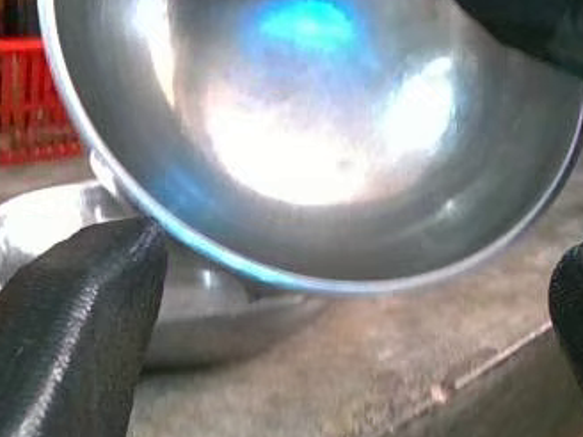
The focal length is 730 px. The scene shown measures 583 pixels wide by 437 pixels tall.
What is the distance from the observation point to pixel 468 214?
0.204 meters

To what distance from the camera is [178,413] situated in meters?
0.221

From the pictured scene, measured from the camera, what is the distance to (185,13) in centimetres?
20.7

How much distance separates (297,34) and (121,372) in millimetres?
159

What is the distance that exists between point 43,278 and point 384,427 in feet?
0.539

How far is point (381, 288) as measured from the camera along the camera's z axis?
0.174 meters

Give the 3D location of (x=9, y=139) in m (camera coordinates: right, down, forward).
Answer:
(-0.184, -0.052, 0.475)

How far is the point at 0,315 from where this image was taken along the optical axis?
70 millimetres

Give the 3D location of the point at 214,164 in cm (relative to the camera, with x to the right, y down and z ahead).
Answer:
(-2.2, -1.5, 20.5)

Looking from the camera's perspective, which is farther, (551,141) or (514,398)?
(514,398)

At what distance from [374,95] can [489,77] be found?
36mm

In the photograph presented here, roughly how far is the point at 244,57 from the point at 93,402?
0.158 m

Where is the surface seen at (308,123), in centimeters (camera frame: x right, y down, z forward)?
(0.5, -2.9, 21.9)

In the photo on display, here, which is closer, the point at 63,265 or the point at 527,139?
the point at 63,265

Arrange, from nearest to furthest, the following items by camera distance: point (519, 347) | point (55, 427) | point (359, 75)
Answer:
point (55, 427) < point (359, 75) < point (519, 347)

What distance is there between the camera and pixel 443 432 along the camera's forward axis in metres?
0.243

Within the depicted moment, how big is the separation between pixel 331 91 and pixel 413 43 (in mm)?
31

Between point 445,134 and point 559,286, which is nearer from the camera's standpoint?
point 559,286

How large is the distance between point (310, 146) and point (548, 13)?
0.077 metres

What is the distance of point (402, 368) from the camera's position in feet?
0.830

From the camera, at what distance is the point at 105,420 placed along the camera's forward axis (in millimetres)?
77

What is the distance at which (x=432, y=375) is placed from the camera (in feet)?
0.817

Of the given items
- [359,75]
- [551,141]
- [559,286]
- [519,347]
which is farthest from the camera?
[519,347]
